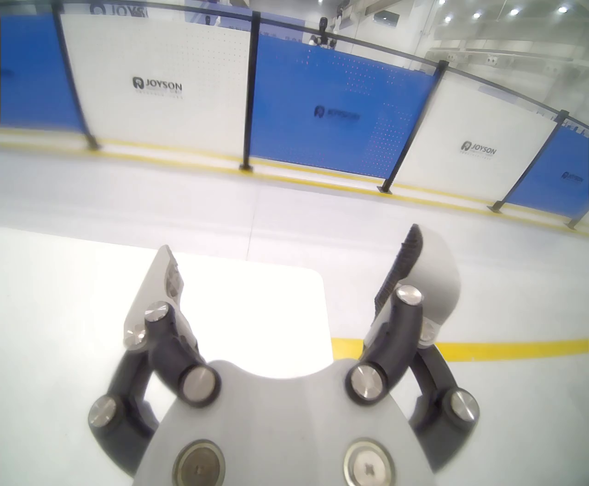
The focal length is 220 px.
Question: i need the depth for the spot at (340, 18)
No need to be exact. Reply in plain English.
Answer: Judging by eye, the spot at (340, 18) is 1.5 m from the camera.

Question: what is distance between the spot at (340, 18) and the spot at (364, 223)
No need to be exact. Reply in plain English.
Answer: The real-world distance between the spot at (340, 18) and the spot at (364, 223) is approximately 1.5 m.

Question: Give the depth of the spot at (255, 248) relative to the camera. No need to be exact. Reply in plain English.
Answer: Relative to the camera, the spot at (255, 248) sits at a depth of 1.4 m.

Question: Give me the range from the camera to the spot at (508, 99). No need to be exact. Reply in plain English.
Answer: The spot at (508, 99) lies at roughly 1.8 m from the camera.

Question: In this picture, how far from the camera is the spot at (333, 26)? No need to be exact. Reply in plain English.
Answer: The camera is separated from the spot at (333, 26) by 1.6 m.

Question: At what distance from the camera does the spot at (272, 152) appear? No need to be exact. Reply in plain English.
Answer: The spot at (272, 152) is at a depth of 2.1 m.

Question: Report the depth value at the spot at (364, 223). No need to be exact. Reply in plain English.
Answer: Looking through the camera, the spot at (364, 223) is about 1.8 m away.

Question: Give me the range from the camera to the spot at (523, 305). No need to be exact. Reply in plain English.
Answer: The depth of the spot at (523, 305) is 1.4 m.

